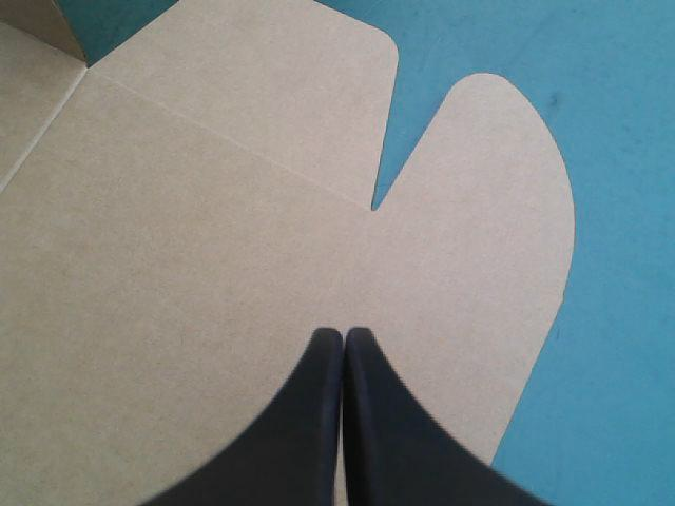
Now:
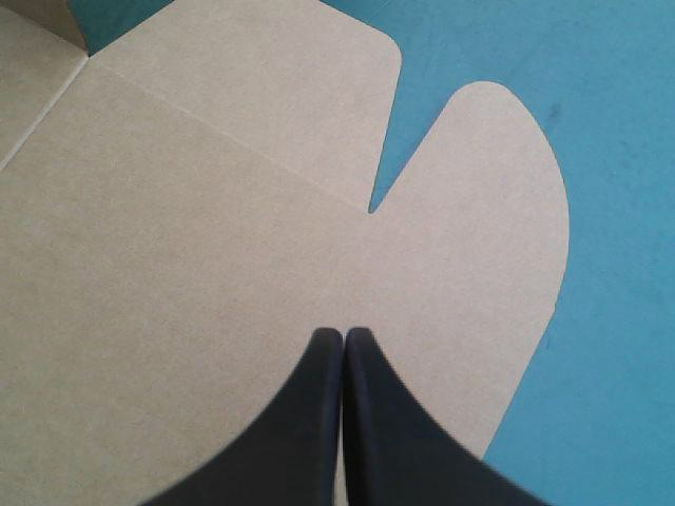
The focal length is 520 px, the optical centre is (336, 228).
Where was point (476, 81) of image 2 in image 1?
[474, 73]
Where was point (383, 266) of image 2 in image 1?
[388, 263]
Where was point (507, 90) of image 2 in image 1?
[506, 80]
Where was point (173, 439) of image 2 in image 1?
[186, 443]
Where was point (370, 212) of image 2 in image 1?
[373, 209]
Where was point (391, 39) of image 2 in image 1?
[387, 35]
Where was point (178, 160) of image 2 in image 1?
[180, 166]
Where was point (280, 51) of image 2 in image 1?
[276, 52]
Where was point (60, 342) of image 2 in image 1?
[71, 351]
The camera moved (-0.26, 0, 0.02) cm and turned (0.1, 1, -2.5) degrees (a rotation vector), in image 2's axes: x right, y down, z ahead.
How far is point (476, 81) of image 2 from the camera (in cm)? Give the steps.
Match in image 1: (474, 73)
Lens distortion: small
With the camera's turn undone = (474, 73) rotated by (-0.1, -1, 2.5) degrees = (471, 81)
Shift in x = 471 - 476 = -5 px, too small to triangulate
Depth ≈ 28.7 cm
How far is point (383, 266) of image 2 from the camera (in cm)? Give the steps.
Match in image 1: (388, 263)
Lens distortion: small
With the camera's turn undone = (388, 263) rotated by (-0.1, -1, 2.5) degrees = (377, 266)
Shift in x = 377 - 383 = -6 px, too small to triangulate
Depth ≈ 26.0 cm
